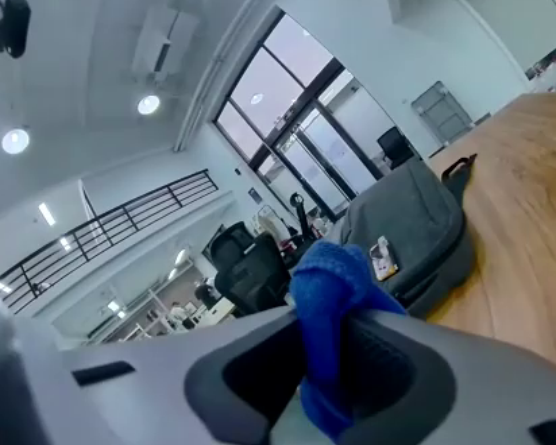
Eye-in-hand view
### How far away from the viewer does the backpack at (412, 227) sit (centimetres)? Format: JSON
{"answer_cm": 31}

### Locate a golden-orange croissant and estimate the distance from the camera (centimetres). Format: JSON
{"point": null, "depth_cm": null}

